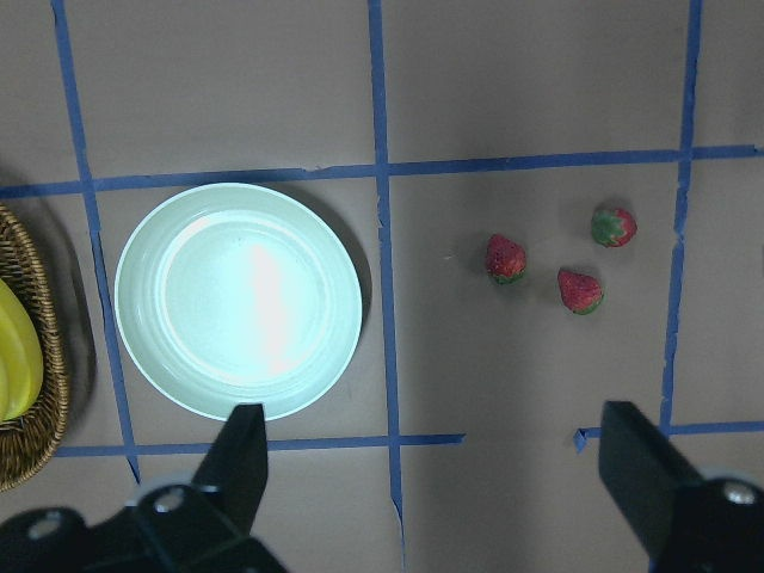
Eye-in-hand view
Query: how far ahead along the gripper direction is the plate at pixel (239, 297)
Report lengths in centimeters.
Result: 29.7 cm
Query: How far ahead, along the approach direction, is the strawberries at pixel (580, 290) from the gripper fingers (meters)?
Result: 0.281 m
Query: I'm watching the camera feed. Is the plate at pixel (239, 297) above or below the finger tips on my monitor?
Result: above
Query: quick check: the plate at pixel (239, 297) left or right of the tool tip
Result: left
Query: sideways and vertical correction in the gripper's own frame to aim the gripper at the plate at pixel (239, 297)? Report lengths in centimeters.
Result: 14.4 cm left, then 3.5 cm down
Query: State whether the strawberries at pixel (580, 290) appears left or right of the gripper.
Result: right
